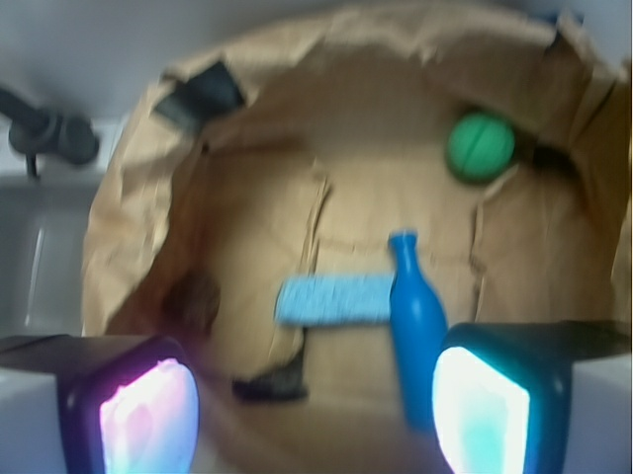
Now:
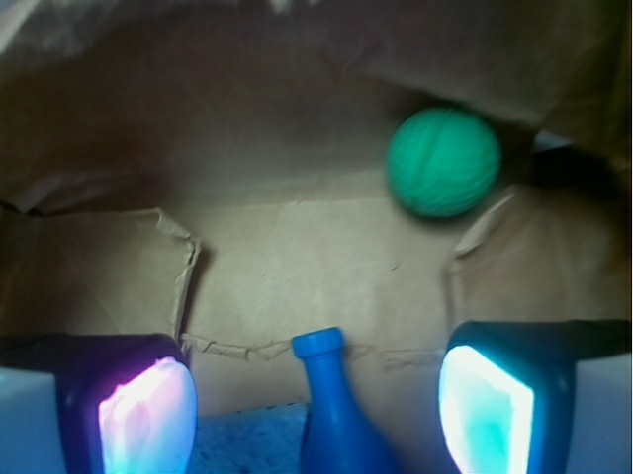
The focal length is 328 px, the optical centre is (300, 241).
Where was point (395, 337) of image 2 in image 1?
[440, 244]
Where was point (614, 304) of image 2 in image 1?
[570, 239]
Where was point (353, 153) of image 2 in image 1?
[425, 134]
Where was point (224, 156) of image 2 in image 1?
[343, 126]
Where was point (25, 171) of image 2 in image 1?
[227, 122]
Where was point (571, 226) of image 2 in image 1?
[550, 192]
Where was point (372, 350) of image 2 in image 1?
[426, 252]
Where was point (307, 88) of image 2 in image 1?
[407, 92]
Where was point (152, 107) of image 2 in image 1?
[314, 92]
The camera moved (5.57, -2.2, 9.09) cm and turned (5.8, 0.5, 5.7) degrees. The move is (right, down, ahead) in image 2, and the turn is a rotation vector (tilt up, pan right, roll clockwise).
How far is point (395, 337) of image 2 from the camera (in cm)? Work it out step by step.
Same point in image 1: (440, 244)
Lens distortion: small
With the camera's turn undone = (440, 244) rotated by (-5.8, -0.5, -5.7) degrees = (438, 263)
Parallax in y = 263 - 337 = -74 px
Pixels from centre = 263 - 241 = 22 px
Depth = (focal length * move down - pixels from centre * move ahead) / parallax = (328 * (-2.2) - 22 * 9.09) / (-74) = (-721.6 - 199.98) / (-74) = -921.58 / (-74) = 12.5 cm
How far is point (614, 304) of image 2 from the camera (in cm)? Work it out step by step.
Same point in image 1: (570, 239)
Lens distortion: too large to triangulate
Depth ≈ 11.0 cm
